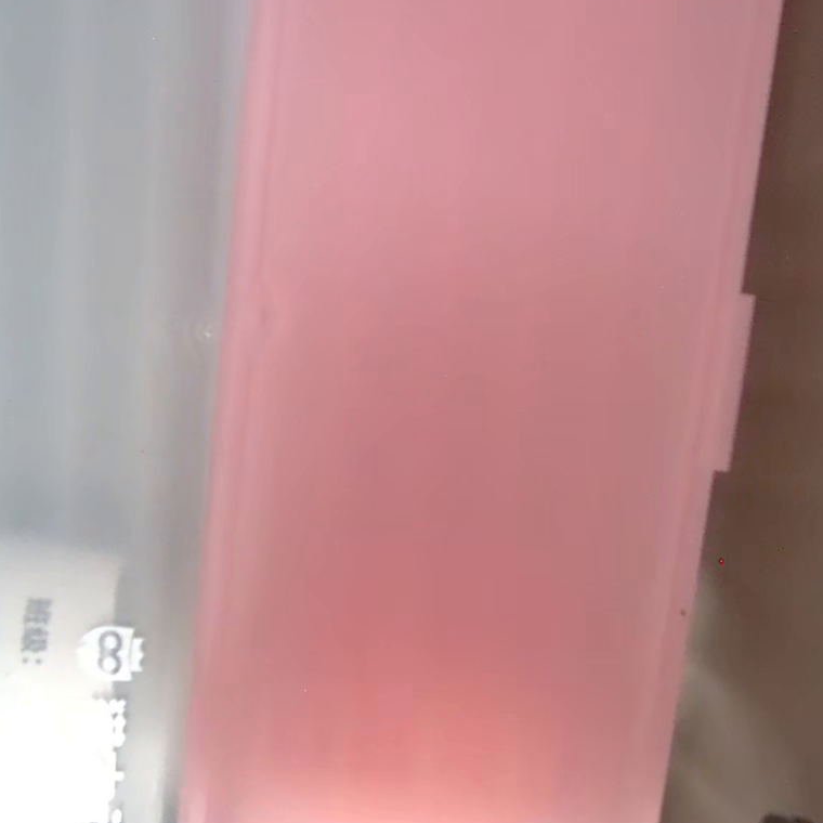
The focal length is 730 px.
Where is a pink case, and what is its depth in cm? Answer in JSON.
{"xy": [485, 334], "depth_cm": 10.5}
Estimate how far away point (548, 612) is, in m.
0.109
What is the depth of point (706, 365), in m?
0.105
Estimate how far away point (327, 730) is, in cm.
11.1
